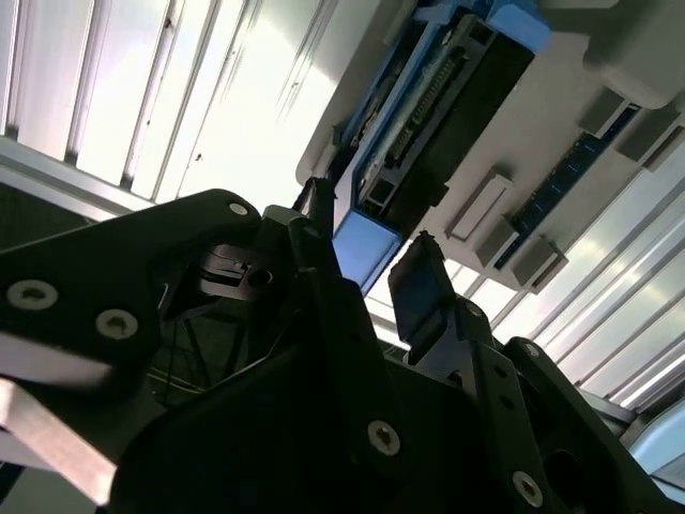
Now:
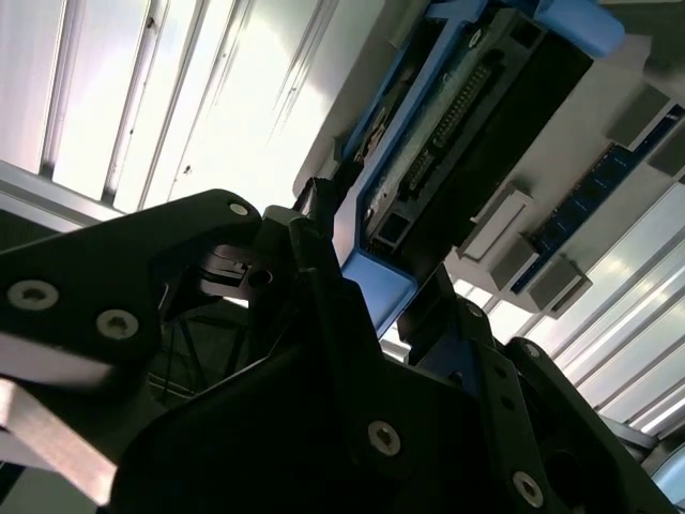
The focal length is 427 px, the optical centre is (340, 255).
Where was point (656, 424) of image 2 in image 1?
[634, 399]
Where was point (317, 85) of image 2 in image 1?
[317, 78]
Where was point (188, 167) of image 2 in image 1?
[200, 155]
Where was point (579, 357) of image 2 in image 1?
[560, 334]
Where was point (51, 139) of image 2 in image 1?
[76, 130]
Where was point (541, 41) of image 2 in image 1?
[493, 39]
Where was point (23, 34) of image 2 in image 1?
[53, 34]
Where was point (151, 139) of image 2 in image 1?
[166, 129]
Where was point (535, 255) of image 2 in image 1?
[515, 234]
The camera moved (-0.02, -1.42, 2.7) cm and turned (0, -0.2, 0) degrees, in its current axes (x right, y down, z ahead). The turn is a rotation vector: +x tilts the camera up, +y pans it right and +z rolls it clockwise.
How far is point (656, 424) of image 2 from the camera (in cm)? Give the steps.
In image 1: (634, 399)
Lens distortion: small
With the camera's turn undone = (634, 399) rotated by (0, 0.2, 0) degrees = (636, 399)
Parallax in y = 399 - 424 = -25 px
Pixels from centre = 399 - 255 = 144 px
Depth = (focal length * move down - pixels from centre * move ahead) / parallax = (427 * (-1.42) - 144 * 2.7) / (-25) = (-606.34 - 388.8) / (-25) = -995.14 / (-25) = 39.8 cm
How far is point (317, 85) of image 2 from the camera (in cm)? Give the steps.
In image 1: (317, 78)
Lens distortion: small
With the camera's turn undone = (317, 78) rotated by (0, 0.2, 0) degrees = (318, 78)
Parallax in y = 78 - 85 = -7 px, too small to triangulate
Depth ~ 24.5 cm
